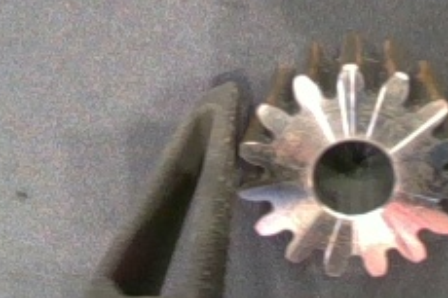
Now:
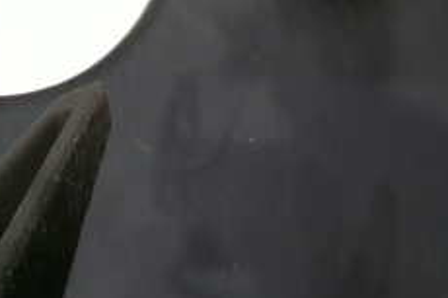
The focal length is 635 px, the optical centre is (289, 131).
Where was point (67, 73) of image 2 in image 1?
out of view
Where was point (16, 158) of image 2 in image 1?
on the gripper
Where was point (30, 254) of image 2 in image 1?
on the gripper
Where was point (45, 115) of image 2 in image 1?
on the gripper
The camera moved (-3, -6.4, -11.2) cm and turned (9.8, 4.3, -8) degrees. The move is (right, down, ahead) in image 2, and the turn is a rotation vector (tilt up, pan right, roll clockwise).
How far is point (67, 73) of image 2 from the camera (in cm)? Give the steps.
Same point in image 1: out of view, so can't triangulate
Estimated depth: about 22.5 cm
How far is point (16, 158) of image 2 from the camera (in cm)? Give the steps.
Same point in image 1: it moves with the camera, so can't triangulate
Estimated depth: about 10.0 cm
